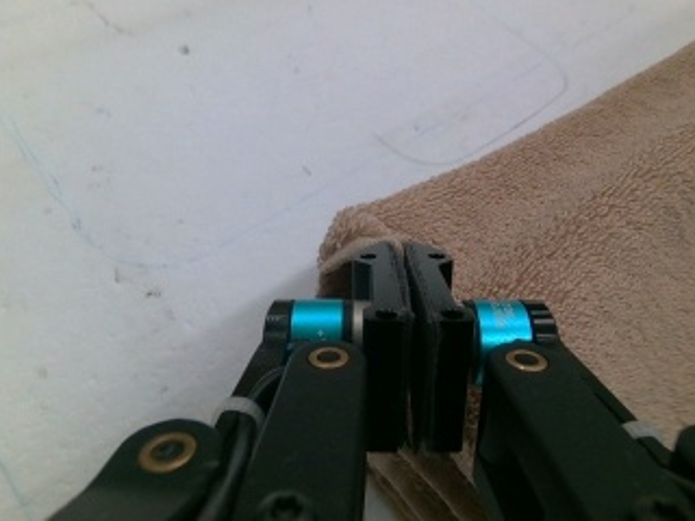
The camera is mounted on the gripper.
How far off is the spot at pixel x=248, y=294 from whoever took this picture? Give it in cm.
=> 17.3 centimeters
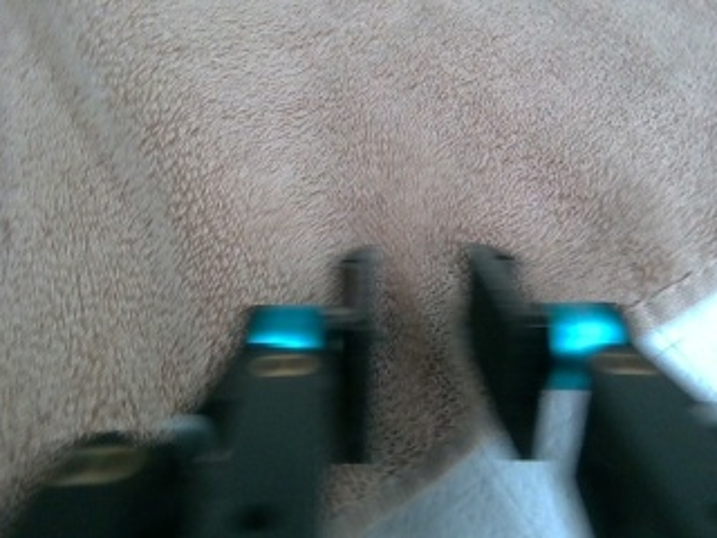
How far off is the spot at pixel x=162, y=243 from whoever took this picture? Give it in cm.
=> 12.7 centimeters
